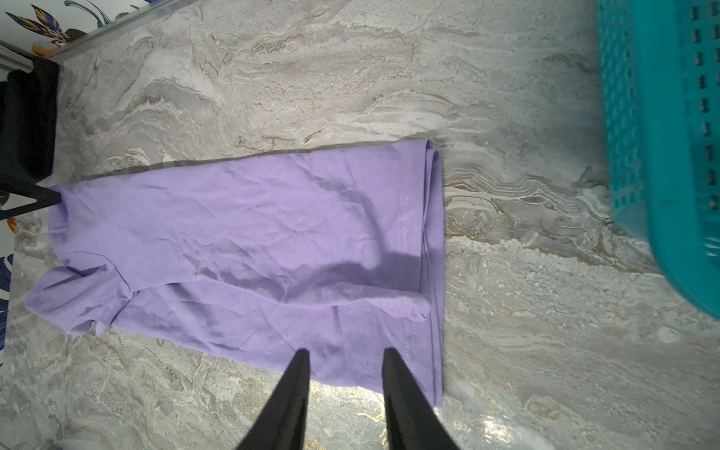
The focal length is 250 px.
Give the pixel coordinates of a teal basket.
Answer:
(662, 117)

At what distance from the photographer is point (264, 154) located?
304 millimetres

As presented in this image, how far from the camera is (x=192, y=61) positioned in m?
0.359

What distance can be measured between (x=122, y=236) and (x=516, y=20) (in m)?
0.544

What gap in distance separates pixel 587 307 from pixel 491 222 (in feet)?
0.280

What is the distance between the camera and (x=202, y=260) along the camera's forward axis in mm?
326

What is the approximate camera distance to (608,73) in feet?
0.553

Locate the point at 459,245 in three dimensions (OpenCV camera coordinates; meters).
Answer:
(0.097, 0.021, 0.220)

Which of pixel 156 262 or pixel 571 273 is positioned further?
pixel 156 262

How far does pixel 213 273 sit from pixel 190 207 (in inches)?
3.57

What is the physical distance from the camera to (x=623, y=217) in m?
0.162

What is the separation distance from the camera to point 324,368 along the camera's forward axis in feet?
0.842

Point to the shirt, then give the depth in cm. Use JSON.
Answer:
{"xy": [242, 241], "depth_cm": 30.4}

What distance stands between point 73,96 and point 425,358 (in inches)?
27.98

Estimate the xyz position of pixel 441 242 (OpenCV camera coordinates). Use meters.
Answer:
(0.083, 0.019, 0.225)

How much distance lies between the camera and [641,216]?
136 millimetres

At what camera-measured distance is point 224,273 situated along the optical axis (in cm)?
31.2

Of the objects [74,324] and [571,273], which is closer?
[571,273]

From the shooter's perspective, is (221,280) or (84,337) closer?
(221,280)
